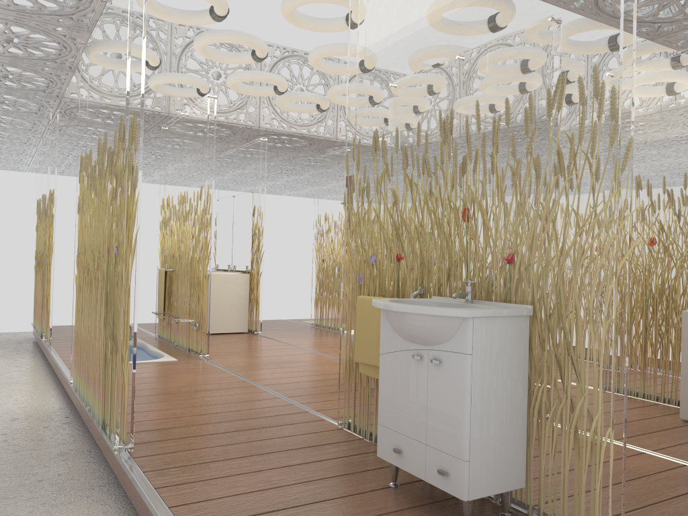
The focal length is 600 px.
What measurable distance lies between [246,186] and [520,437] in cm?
650

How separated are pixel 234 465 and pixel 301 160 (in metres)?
8.24

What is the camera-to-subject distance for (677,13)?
13.7 ft

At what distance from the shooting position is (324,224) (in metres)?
8.90

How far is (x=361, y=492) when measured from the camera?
255cm

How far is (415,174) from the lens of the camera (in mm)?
2970

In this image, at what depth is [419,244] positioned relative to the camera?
9.60 feet

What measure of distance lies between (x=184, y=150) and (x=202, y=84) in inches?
40.2

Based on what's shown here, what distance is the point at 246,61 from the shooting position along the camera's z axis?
6074mm

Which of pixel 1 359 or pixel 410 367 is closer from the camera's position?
pixel 410 367

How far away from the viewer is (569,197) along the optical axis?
2182mm

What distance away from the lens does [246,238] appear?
8.14 m

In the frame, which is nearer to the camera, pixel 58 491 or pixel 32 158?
pixel 58 491

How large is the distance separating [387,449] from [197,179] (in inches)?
165

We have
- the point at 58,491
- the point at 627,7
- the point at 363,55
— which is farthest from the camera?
the point at 363,55

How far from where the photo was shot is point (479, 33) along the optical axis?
2.61 meters

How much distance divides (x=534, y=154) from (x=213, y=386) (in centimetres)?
318

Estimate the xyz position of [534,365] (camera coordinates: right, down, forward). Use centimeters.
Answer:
(73, 42, 230)

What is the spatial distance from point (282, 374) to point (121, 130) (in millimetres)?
2774

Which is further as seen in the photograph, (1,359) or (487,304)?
(1,359)

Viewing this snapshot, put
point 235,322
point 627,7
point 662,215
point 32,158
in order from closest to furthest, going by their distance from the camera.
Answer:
1. point 627,7
2. point 662,215
3. point 235,322
4. point 32,158

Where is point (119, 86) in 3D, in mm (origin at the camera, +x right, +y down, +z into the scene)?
(-1166, -894, 3102)

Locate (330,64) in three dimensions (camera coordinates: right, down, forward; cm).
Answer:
(-15, -205, 629)
